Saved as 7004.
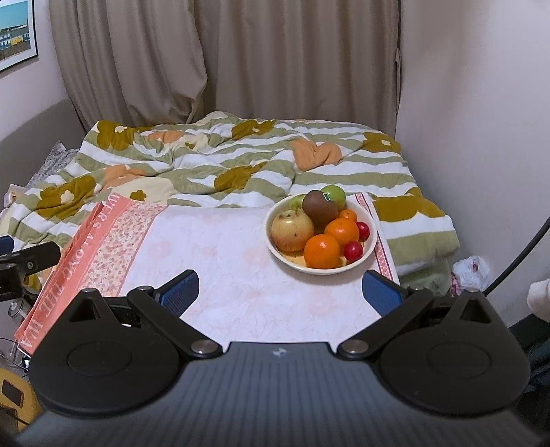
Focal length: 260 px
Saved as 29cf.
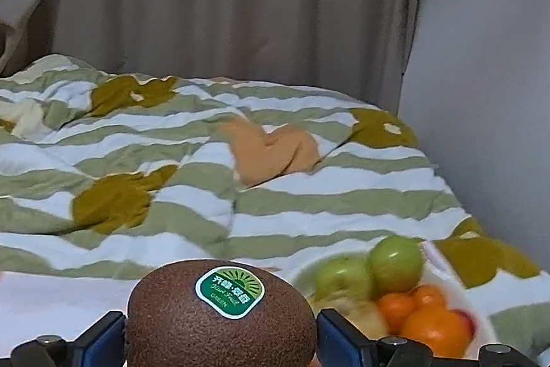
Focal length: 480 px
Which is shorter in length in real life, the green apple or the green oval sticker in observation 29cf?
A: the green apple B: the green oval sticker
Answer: B
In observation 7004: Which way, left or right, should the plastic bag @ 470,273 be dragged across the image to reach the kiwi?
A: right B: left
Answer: B
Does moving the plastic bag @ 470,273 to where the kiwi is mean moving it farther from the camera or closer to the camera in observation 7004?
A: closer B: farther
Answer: A
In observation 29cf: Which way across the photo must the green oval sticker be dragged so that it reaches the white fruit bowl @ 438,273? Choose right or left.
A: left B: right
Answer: B
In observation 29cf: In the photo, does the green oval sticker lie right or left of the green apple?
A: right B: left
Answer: B
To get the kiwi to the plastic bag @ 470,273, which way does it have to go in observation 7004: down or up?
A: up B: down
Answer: B
